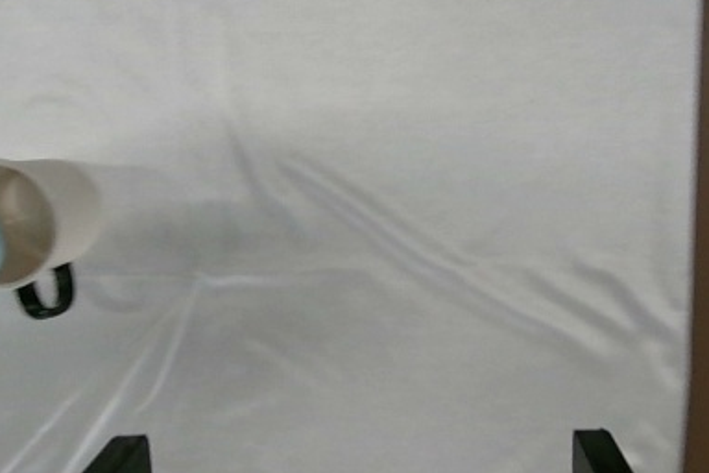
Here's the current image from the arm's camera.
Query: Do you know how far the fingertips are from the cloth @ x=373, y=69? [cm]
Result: 38.8 centimetres
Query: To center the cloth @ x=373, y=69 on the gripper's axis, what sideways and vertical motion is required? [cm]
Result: 1.4 centimetres left / 10.0 centimetres up
